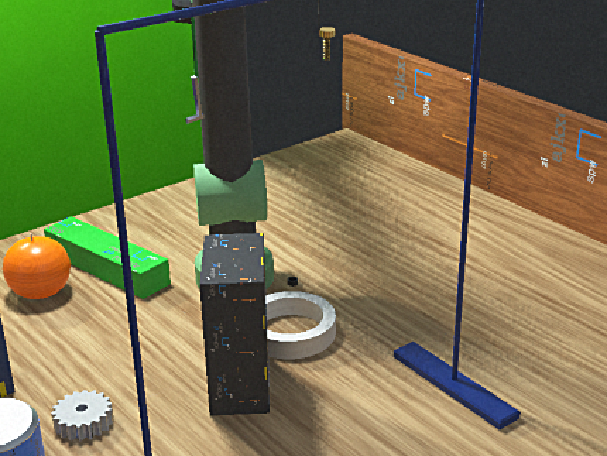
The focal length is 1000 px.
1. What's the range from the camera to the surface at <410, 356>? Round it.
109 centimetres
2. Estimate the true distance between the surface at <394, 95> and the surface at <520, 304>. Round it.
49 centimetres
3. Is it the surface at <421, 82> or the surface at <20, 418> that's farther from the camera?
the surface at <421, 82>
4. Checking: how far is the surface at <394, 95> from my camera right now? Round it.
157 centimetres
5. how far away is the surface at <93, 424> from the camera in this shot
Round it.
99 centimetres
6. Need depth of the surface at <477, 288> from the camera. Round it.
123 centimetres
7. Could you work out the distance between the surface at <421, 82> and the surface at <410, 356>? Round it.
56 centimetres
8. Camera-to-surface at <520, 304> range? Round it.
120 centimetres
